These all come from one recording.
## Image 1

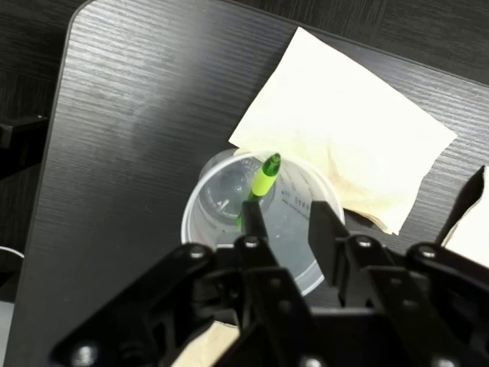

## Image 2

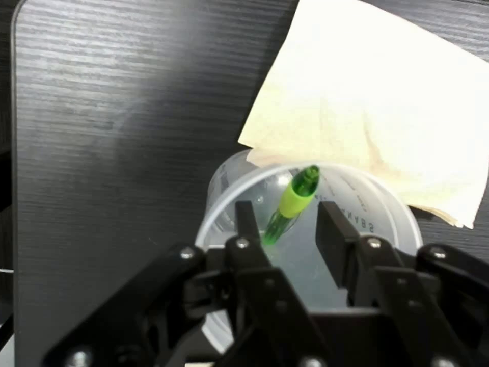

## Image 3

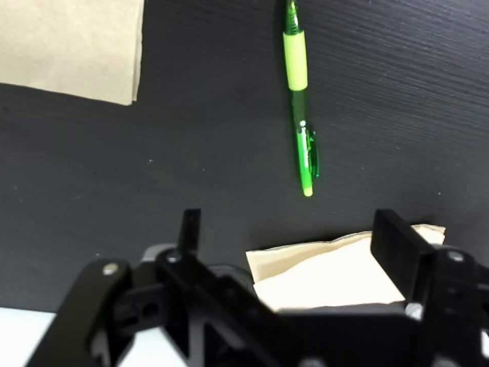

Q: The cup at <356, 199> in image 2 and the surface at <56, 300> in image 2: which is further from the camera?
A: The surface at <56, 300> in image 2
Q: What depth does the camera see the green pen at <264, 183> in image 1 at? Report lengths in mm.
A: 216 mm
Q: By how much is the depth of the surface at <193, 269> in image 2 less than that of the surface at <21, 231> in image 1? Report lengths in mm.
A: 1015 mm
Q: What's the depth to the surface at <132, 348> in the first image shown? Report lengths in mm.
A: 82 mm
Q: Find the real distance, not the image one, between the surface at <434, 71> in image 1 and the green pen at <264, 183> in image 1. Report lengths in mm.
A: 202 mm
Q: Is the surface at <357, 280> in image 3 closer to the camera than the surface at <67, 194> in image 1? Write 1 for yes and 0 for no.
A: 0
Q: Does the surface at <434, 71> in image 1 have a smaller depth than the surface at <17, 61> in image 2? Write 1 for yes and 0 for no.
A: 0
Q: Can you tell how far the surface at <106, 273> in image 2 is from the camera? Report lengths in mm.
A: 250 mm
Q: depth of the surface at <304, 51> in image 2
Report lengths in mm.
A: 231 mm
